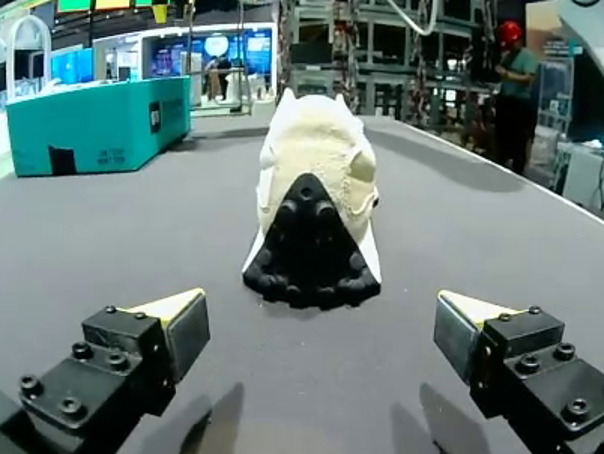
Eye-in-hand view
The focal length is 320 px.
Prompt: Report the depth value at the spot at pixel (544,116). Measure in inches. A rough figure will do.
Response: I'd say 69 in.

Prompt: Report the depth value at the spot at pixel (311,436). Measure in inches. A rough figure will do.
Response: I'd say 5 in.

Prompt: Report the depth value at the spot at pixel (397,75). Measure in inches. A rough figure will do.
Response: I'd say 90 in.

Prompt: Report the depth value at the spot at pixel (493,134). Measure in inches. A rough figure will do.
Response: I'd say 98 in.

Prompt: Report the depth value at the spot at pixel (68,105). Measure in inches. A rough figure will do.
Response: I'd say 15 in.

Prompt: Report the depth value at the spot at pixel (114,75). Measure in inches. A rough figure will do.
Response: I'd say 189 in.

